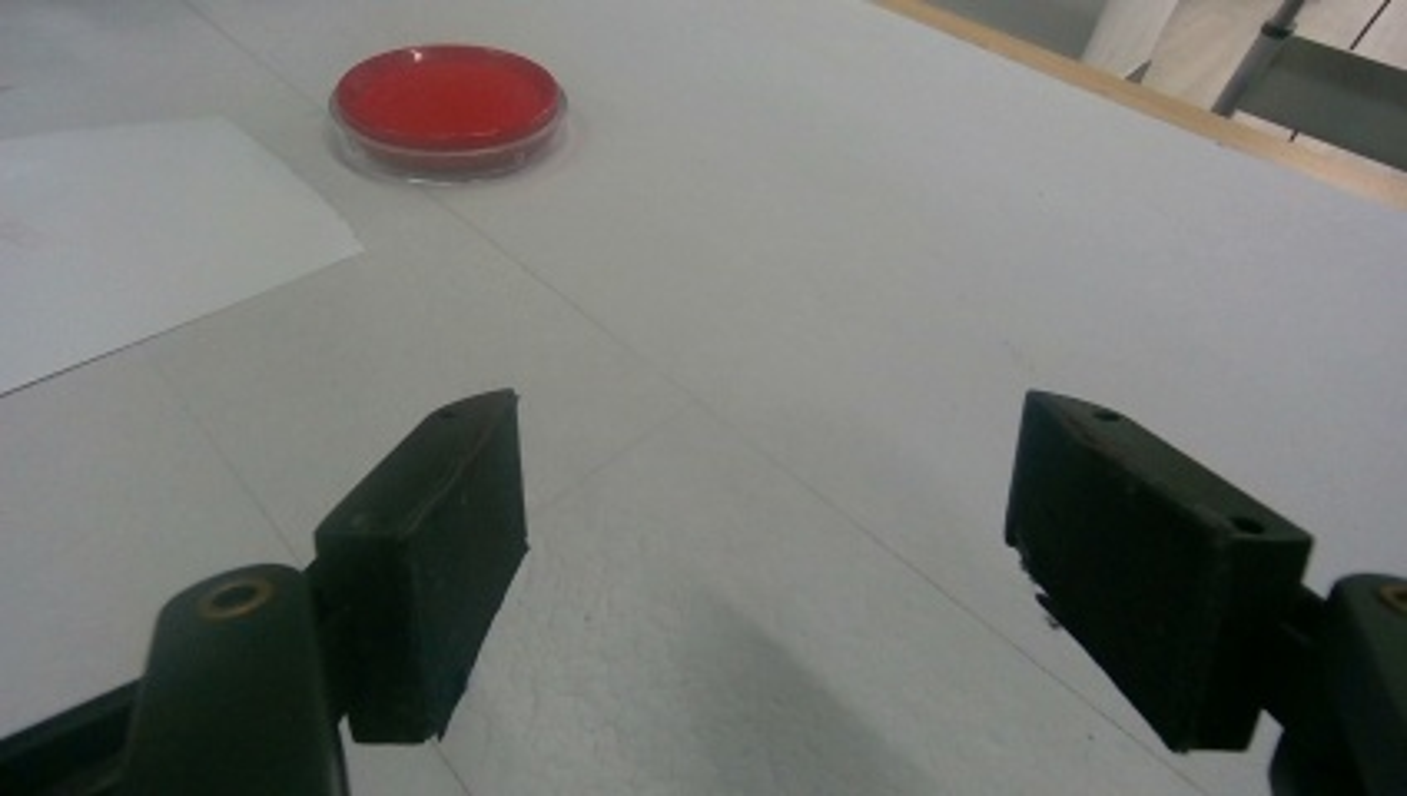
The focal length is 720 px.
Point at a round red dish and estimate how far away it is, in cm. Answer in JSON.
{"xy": [446, 107], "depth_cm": 24.6}
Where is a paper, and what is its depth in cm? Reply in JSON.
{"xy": [157, 220], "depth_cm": 20.8}
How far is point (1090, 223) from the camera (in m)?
0.263
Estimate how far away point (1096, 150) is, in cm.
30.5
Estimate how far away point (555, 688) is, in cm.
13.0
